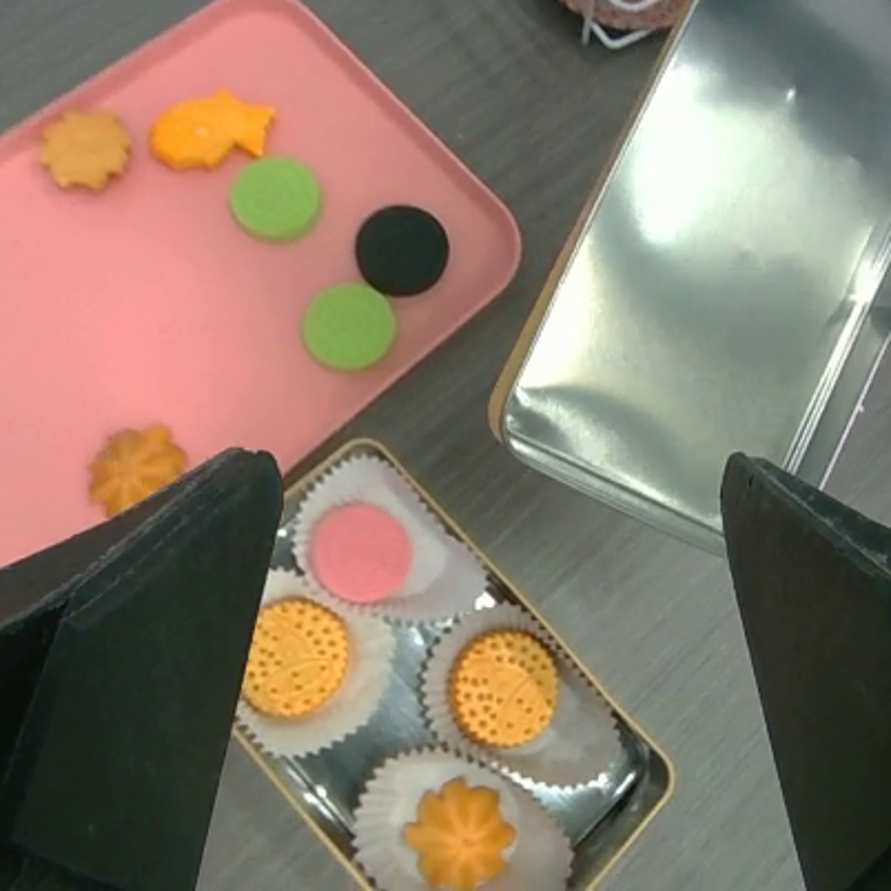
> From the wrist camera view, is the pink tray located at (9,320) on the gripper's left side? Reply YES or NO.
YES.
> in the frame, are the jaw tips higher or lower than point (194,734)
Higher.
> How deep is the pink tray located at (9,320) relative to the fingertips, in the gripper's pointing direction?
0.20 meters.
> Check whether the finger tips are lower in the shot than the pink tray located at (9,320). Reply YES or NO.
YES.
